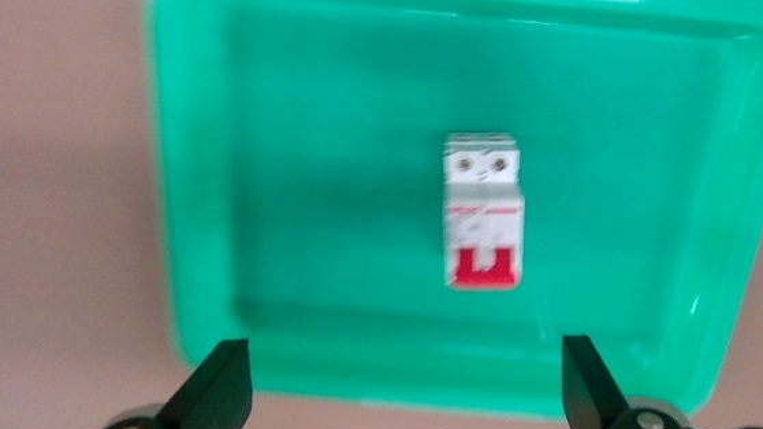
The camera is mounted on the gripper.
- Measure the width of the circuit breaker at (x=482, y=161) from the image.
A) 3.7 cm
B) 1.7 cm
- A)
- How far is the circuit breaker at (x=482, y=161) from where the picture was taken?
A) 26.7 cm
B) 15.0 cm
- A)
